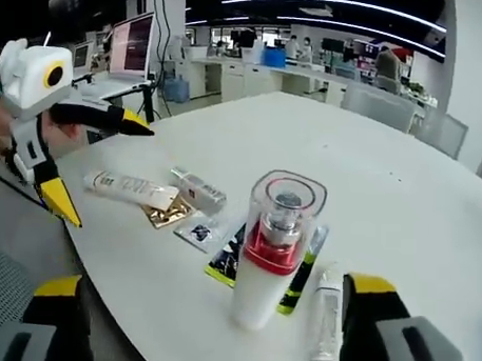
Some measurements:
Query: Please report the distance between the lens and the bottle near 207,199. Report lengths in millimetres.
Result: About 334 mm
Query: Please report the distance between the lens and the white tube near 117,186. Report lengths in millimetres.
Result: About 355 mm
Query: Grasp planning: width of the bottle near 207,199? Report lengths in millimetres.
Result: About 41 mm
